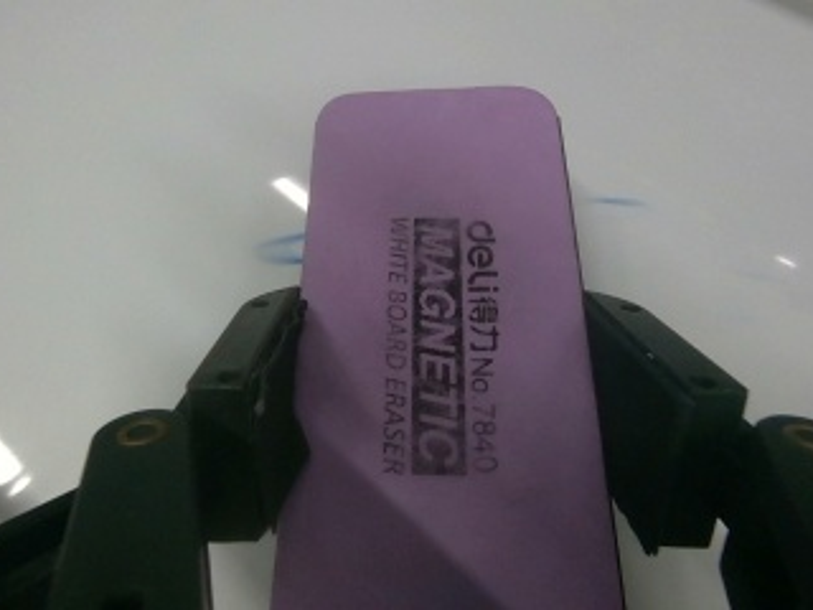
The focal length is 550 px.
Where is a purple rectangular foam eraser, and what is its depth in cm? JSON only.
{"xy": [448, 514], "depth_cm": 7.5}
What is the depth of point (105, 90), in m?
0.158
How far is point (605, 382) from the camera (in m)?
0.080
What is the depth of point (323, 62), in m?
0.160
